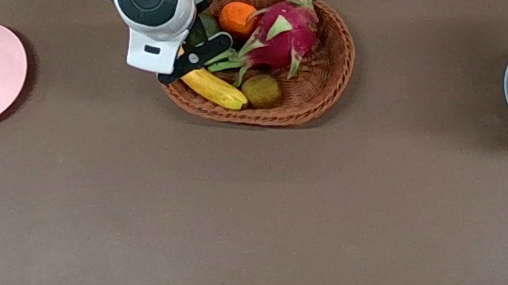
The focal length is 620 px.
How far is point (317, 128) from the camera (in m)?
1.09
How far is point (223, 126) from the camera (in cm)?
108.7
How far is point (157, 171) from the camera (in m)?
1.07
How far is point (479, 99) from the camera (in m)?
1.10
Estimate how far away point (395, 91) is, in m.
1.11
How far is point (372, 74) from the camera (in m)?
1.12
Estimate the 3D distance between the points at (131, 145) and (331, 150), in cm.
35.0
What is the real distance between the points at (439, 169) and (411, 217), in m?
0.10
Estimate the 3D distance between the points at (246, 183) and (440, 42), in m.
0.43
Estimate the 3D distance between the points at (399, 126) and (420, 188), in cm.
11.1
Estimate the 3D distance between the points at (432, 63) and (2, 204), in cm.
78.8
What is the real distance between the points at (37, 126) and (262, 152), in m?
0.40
